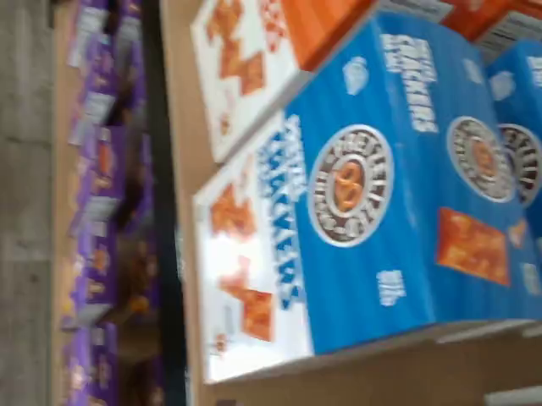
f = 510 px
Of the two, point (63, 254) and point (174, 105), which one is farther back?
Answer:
Point (63, 254)
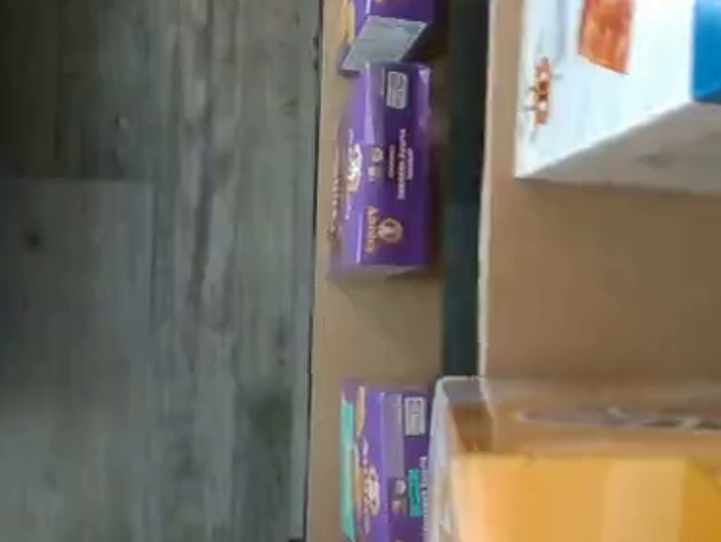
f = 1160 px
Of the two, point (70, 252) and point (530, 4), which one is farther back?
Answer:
Point (70, 252)
